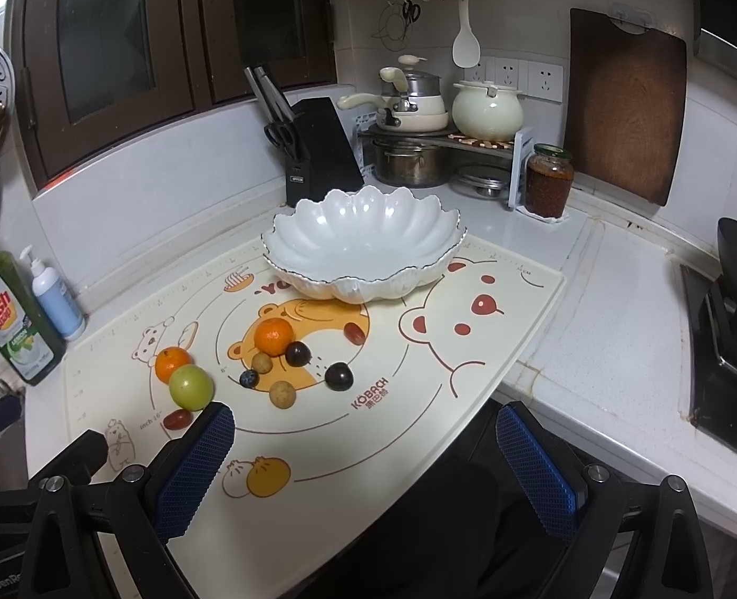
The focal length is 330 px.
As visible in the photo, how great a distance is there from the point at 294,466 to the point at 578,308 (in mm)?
404

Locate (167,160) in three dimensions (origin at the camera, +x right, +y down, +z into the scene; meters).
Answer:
(-0.374, -0.265, 0.485)

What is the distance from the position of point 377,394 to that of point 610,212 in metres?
0.690

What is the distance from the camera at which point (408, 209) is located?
1.755 feet

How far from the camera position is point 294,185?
0.655m

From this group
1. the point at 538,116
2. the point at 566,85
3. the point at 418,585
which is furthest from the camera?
the point at 538,116

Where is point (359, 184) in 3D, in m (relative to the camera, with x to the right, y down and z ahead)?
(-0.021, -0.270, 0.729)

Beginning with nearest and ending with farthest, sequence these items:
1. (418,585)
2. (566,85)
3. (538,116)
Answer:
(418,585) → (566,85) → (538,116)

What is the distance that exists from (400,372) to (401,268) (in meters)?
0.183

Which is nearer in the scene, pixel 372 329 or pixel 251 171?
pixel 372 329

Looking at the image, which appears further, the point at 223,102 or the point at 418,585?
the point at 223,102

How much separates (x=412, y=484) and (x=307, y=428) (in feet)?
0.362

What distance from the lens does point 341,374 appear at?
1.014 ft

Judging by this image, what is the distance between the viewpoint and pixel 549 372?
1.025 ft

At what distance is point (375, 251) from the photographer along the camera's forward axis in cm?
50.8

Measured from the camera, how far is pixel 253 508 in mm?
222

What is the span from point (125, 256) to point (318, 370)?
465 mm

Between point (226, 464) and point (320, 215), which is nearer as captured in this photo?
point (226, 464)

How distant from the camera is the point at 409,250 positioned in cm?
50.2

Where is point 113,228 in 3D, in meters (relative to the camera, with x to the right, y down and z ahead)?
(-0.469, -0.136, 0.453)

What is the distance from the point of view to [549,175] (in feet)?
1.754

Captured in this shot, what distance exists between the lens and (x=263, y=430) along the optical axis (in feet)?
0.933

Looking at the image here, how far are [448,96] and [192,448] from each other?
0.910m
